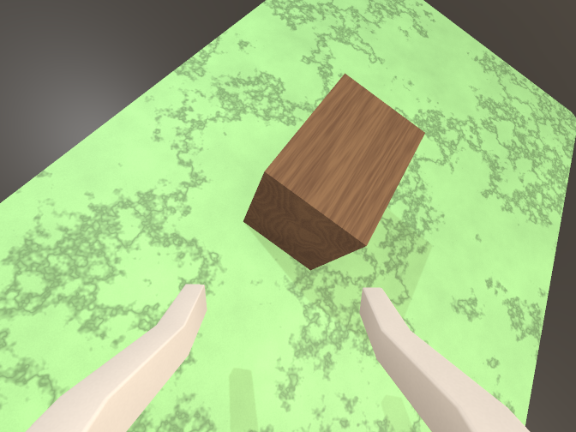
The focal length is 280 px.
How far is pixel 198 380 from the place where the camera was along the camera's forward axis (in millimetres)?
175

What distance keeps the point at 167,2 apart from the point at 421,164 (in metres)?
0.292

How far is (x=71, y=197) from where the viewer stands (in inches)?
7.39

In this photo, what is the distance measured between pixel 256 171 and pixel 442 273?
0.184 meters

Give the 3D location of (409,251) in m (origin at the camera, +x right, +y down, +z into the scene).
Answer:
(0.105, 0.031, 0.250)

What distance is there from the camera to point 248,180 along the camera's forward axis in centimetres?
22.9

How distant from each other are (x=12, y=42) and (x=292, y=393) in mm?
332

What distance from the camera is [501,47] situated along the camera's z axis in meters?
0.410

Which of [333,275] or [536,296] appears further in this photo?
[536,296]

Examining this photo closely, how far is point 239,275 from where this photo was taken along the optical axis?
0.663ft

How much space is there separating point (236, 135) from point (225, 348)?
16.4cm

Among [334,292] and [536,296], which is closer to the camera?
[334,292]

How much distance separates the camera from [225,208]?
21.5cm

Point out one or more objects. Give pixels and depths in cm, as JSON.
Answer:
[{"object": "block", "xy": [334, 177], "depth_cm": 15.3}]

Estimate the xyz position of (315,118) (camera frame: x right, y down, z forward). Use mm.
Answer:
(15, -56, 163)

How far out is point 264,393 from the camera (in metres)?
0.183

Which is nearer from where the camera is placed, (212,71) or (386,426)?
(386,426)

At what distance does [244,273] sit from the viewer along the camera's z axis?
20.4cm
